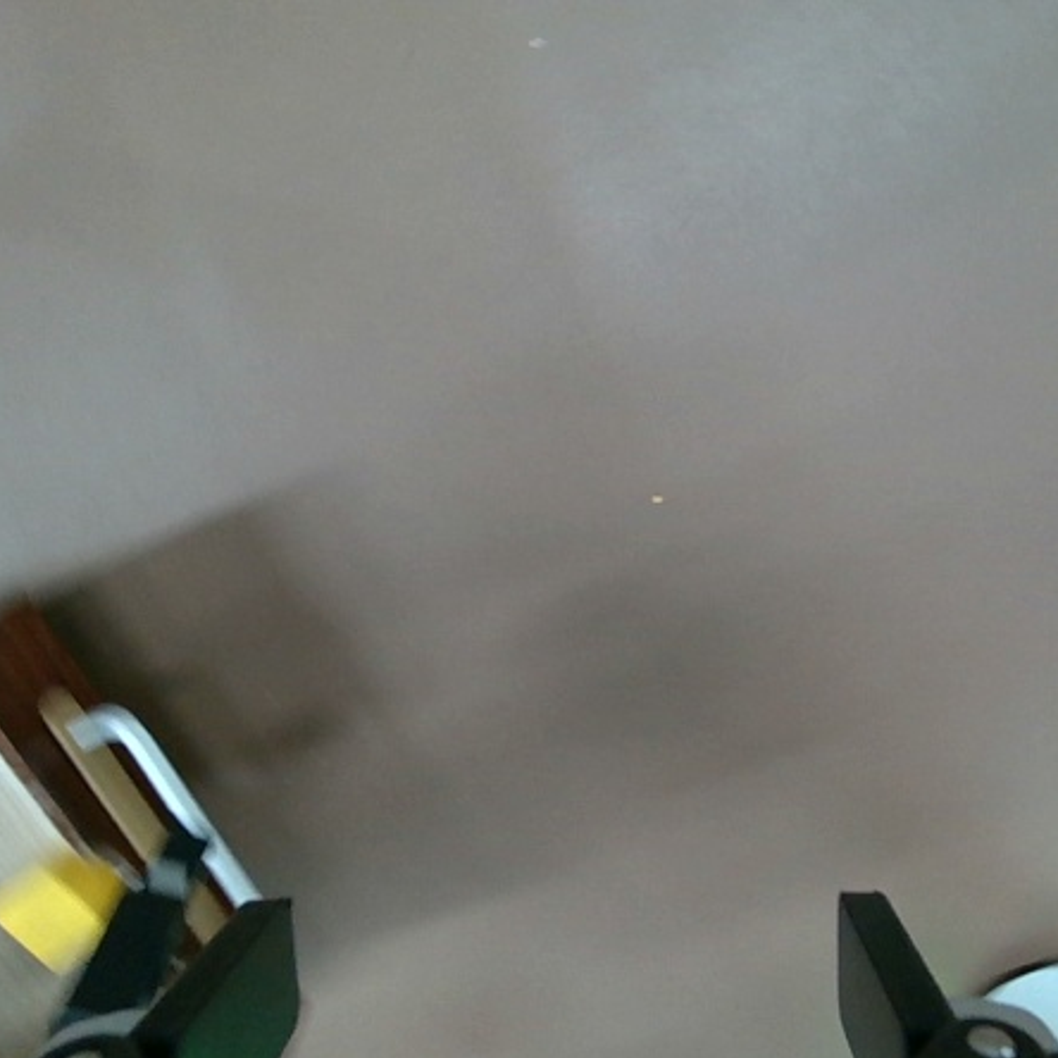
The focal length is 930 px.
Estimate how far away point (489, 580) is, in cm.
63.1
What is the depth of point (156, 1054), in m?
0.113
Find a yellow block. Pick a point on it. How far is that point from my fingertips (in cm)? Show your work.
Where the fingertips would meet: at (569, 911), depth ~ 16.4 cm
Yellow block: at (55, 906), depth ~ 52.1 cm
Ahead = object depth - fingertip depth = 52.1 - 16.4 = 35.7 cm
Right of the fingertips ~ -31.7 cm
Down from the fingertips ~ 12.9 cm
Straight-line distance = sqrt(ahead**2 + right**2 + down**2) = sqrt(35.7**2 + (-31.7)**2 + 12.9**2) = 49.5 cm
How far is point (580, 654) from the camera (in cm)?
64.7
